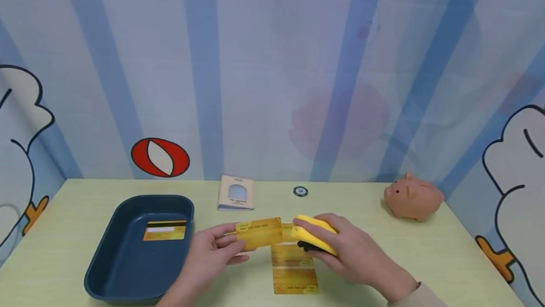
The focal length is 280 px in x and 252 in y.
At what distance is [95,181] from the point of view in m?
0.680

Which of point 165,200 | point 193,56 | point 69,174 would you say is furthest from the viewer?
point 69,174

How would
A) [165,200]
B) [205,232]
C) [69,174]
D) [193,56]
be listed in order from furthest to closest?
[69,174] > [165,200] > [193,56] > [205,232]

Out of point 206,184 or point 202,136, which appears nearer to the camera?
point 202,136

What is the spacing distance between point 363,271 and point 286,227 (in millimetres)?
163

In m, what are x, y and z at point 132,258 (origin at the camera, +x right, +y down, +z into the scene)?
(-0.280, 0.232, 0.538)

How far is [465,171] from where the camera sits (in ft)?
2.296

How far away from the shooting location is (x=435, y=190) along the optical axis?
66.6 cm

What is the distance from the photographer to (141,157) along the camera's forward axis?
2.226 feet

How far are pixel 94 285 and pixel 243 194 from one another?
0.361 m

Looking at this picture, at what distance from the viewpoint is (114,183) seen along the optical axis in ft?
2.257

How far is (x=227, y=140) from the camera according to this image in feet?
2.182

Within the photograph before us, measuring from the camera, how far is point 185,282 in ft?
1.280

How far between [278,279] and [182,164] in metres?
0.375

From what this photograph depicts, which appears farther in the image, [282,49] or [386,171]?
[386,171]

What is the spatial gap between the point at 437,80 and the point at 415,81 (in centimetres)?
4.5

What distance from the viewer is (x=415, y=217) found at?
68.9 centimetres

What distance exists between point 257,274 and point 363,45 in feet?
1.753

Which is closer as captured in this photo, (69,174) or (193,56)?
(193,56)

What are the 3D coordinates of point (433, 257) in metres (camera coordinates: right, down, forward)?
(0.340, 0.244, 0.607)

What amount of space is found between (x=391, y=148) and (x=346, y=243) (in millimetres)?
395

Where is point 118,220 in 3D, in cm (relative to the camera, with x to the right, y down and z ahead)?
(-31.8, 15.2, 55.5)

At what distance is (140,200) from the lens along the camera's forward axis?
1.957 ft
